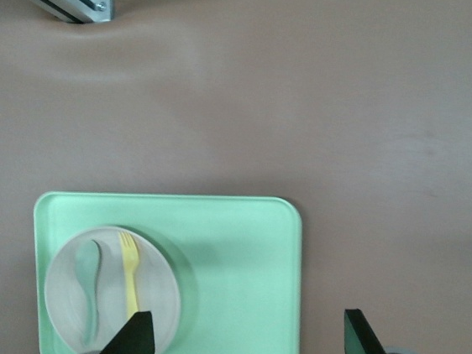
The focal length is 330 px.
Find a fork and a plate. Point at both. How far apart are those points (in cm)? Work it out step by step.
Fork: pixel (129, 250), depth ≈ 43.8 cm
Plate: pixel (157, 292), depth ≈ 44.2 cm
Difference in the image plane ≈ 6.8 cm
Depth difference = 44.2 − 43.8 = 0.4 cm
Total distance = √(difference in the image plane² + depth difference²) = √(6.8² + 0.4²) = 6.8 cm
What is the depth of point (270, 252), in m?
0.42
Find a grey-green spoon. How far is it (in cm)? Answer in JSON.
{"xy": [88, 254], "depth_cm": 44.1}
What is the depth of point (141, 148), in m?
0.44
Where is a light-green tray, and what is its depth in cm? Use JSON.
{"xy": [230, 248], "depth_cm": 42.7}
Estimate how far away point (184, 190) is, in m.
0.43
